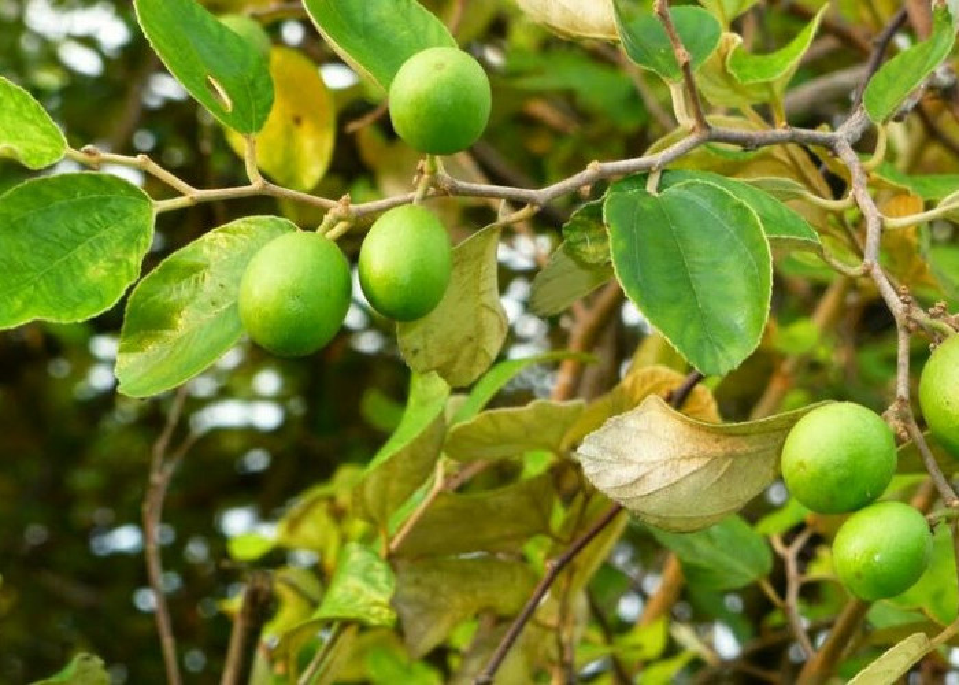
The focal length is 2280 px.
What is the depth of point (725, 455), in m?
0.491
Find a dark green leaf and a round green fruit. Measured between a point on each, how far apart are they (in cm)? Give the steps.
Dark green leaf: pixel (695, 269), depth ≈ 48.3 cm
Round green fruit: pixel (295, 293), depth ≈ 46.5 cm
Difference in the image plane ≈ 8.4 cm
Depth difference = 48.3 − 46.5 = 1.8 cm
Distance = √(difference in the image plane² + depth difference²) = √(8.4² + 1.8²) = 8.6 cm
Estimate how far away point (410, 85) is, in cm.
47.0
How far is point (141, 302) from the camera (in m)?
0.500
